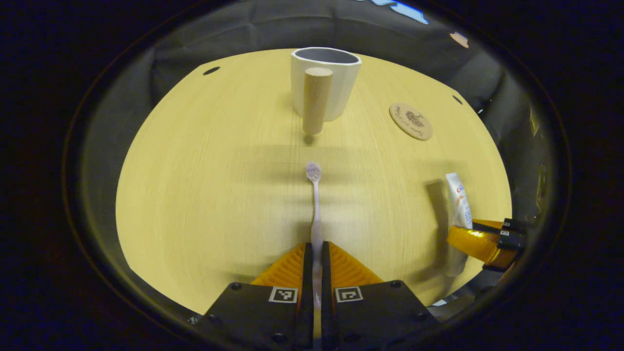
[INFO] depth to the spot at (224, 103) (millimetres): 205
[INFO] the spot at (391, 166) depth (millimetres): 176
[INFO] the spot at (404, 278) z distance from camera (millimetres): 122
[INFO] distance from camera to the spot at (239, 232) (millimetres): 134
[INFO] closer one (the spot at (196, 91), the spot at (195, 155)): spot at (195, 155)
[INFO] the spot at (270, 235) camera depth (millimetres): 136
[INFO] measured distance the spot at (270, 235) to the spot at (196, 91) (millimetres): 382
